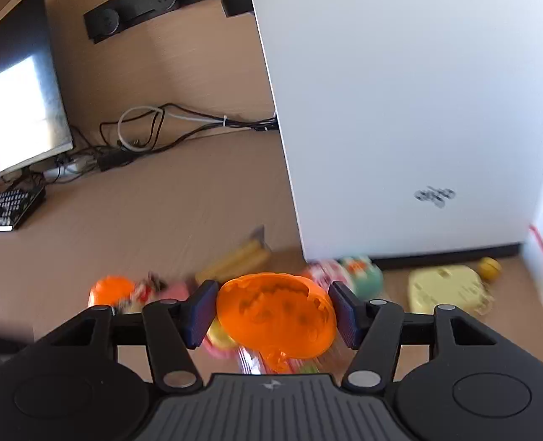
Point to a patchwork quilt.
can't see any patchwork quilt
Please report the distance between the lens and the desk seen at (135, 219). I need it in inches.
17.6 inches
